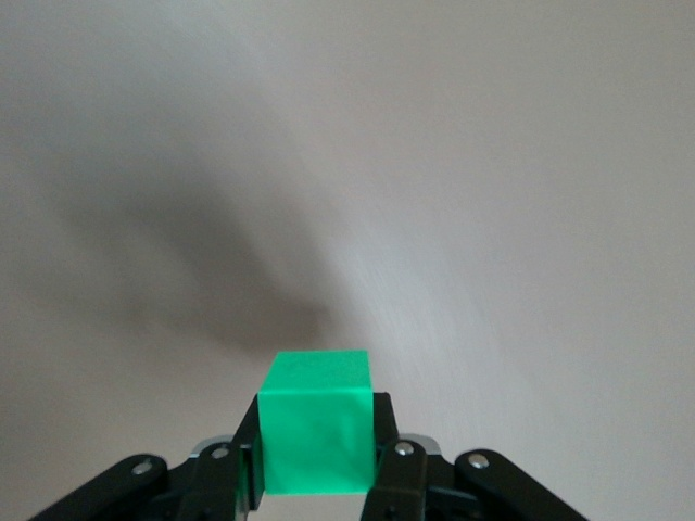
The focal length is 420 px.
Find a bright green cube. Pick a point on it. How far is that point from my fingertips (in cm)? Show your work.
Where the fingertips would meet: at (322, 415), depth ≈ 16.4 cm
Bright green cube: at (315, 395), depth ≈ 12.2 cm
Ahead = object depth − fingertip depth = 12.2 − 16.4 = -4.2 cm
Right of the fingertips ≈ 0.1 cm
Down from the fingertips ≈ -2.1 cm
Straight-line distance = √(ahead² + right² + down²) = √((-4.2)² + 0.1² + (-2.1)²) = 4.7 cm
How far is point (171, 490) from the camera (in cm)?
10.8
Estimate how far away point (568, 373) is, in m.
0.229
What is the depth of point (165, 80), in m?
0.200
